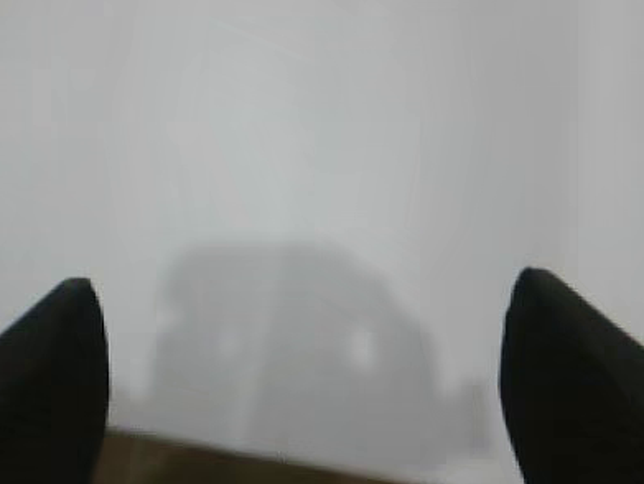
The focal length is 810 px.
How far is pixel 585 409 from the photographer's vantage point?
94 millimetres

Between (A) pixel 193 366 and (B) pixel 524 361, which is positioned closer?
(B) pixel 524 361

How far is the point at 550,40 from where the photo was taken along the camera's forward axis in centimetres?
43.6

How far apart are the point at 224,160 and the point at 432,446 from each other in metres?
0.166

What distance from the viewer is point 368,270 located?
375 millimetres

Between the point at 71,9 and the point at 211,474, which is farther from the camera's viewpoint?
the point at 71,9

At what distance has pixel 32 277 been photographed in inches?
14.61

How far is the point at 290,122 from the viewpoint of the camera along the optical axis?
410 mm

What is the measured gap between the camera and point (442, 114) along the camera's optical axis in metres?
0.414

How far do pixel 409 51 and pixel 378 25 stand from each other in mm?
25

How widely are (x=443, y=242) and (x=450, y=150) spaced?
0.052m

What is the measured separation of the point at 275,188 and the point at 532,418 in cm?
29.1

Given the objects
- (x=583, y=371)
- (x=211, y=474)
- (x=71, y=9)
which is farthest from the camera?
(x=71, y=9)

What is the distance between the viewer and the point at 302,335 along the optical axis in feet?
1.186

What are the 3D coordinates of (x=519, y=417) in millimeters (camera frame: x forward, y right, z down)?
(117, 28, 24)

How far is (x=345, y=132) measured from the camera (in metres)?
0.408

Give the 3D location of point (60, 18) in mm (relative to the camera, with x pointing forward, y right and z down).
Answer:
(438, -144, -123)
